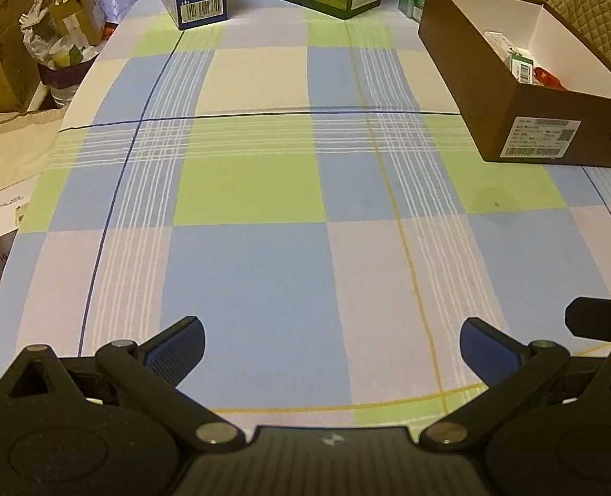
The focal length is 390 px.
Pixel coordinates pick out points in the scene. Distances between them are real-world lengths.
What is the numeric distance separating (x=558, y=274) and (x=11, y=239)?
0.684 meters

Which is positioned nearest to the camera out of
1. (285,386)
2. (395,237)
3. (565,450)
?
(565,450)

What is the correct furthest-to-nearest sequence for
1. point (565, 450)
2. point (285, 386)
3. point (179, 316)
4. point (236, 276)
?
point (236, 276) → point (179, 316) → point (285, 386) → point (565, 450)

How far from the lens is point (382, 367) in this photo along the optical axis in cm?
29.4

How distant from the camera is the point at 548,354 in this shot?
8.3cm

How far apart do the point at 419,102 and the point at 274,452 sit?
519 millimetres

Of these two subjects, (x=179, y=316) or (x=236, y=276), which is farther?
(x=236, y=276)

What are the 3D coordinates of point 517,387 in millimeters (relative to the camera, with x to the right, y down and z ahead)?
(44, 31, 71)

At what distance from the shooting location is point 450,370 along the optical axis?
0.291 meters

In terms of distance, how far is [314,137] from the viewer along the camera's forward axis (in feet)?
1.456

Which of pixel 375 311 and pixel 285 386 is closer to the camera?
pixel 285 386

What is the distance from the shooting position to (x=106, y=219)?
0.367 metres

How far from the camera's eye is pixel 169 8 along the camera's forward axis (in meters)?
0.606

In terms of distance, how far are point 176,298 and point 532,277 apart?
0.332 m

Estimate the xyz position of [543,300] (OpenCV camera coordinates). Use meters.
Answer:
(0.226, 0.054, 0.326)

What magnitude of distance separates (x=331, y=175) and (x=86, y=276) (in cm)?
26.8

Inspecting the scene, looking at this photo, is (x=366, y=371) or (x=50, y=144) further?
(x=50, y=144)

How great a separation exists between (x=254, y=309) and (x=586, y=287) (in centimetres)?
33.4

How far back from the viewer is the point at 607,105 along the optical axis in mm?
349

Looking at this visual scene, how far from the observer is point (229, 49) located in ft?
1.822

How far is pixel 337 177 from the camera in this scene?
0.408m

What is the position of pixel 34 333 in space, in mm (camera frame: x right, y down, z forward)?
(-248, 80, 291)

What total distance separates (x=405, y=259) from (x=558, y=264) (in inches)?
6.77
